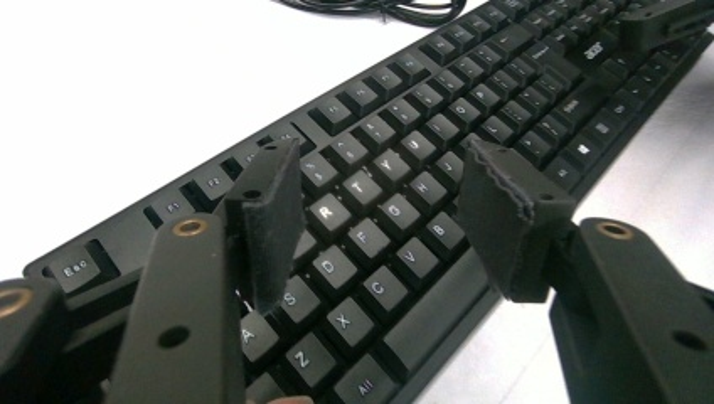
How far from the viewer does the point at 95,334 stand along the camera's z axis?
0.063 m

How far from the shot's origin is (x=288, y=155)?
0.102 meters

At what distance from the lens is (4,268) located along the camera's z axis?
0.143 meters

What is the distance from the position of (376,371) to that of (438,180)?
0.292 ft

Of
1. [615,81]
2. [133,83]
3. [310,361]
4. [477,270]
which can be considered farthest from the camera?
[615,81]

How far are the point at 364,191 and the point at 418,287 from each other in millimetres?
46

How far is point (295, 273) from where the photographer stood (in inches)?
5.55

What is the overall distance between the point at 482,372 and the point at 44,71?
0.262 metres

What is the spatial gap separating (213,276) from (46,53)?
0.724 feet

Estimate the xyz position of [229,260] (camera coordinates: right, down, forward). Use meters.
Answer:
(-0.026, 0.012, 0.073)

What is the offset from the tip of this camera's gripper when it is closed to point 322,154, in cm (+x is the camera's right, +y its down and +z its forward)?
(-2.1, -1.8, 6.2)

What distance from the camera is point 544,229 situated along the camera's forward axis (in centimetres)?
8.0

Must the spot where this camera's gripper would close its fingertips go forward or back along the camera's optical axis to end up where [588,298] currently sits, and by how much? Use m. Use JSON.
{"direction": "back", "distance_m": 0.041}

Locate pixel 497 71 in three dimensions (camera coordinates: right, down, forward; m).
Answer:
(0.081, -0.076, 0.210)

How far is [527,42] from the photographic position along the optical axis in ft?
0.758

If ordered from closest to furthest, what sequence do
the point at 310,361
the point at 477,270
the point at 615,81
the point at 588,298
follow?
1. the point at 588,298
2. the point at 310,361
3. the point at 477,270
4. the point at 615,81

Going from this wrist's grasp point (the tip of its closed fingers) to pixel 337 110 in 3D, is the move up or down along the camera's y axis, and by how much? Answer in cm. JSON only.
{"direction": "up", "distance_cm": 4.0}

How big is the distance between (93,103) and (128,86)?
1.9 centimetres

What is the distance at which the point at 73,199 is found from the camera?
0.160 m

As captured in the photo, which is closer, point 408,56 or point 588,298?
point 588,298

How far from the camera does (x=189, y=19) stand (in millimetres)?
230

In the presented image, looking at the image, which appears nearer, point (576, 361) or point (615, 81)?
point (576, 361)

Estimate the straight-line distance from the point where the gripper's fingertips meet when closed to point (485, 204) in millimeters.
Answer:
32

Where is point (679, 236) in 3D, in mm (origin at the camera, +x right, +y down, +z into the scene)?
(175, 19, 197)

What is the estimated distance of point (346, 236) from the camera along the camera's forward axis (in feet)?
0.491

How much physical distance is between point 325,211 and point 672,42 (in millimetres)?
288

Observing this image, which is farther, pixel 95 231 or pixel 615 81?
pixel 615 81
